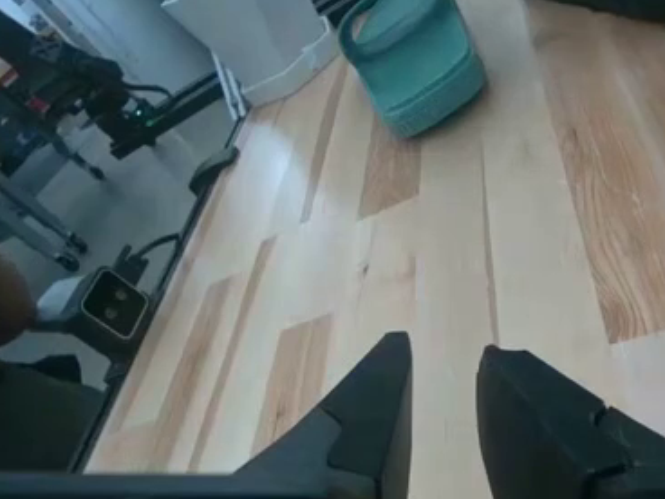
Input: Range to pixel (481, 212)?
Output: roughly 311 mm
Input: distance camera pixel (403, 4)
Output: roughly 525 mm
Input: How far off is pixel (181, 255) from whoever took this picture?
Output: roughly 509 mm
